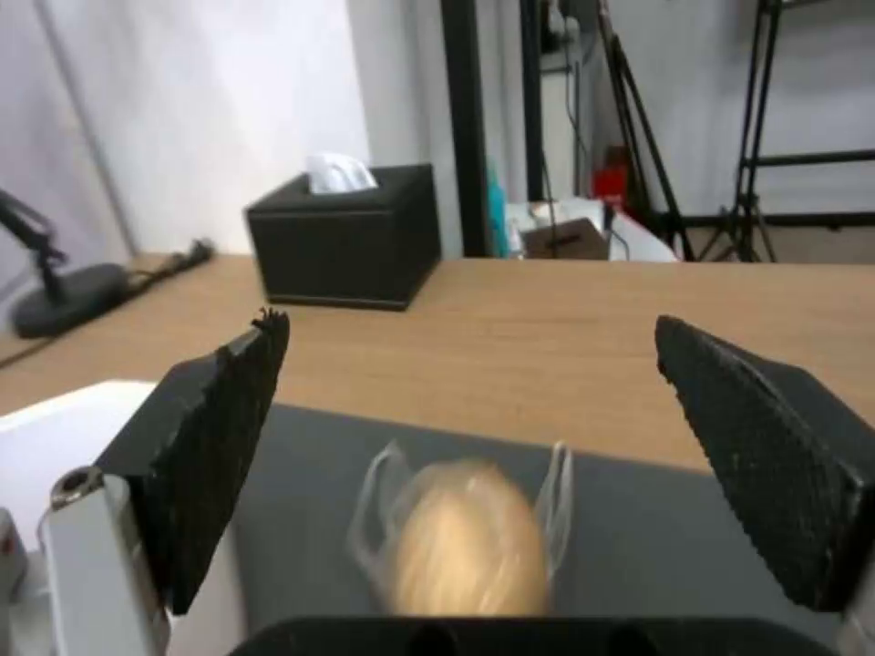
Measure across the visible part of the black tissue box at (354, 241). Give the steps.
Actual size ≈ 23.2 cm
Edges: (255, 250), (438, 235)
Size in pixels = √((438 - 255)² + (250 - 235)²) = 184 px
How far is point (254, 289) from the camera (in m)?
0.619
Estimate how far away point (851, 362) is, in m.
0.334
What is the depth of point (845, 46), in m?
2.129
